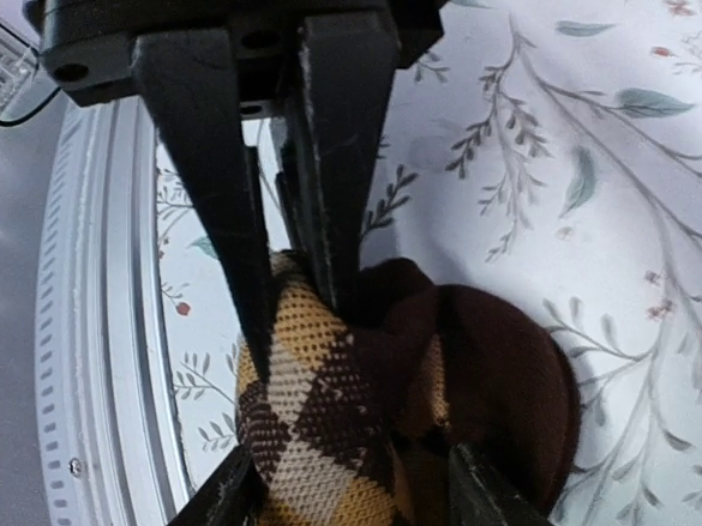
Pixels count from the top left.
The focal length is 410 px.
**Question:** In this picture, how far from the camera is the socks at (x=327, y=451)? I need it in cm. Number only.
**Answer:** 7.5

**Question:** In this picture, how far from the camera is pixel (x=559, y=235)? I need it in cm. Number only.
**Answer:** 11.2

**Question:** In this picture, how far from the camera is pixel (x=61, y=458)? I need it in cm. Number only.
**Answer:** 16.7

**Question:** In this picture, how far from the camera is pixel (x=570, y=249)? I need it in cm. Number only.
**Answer:** 11.0

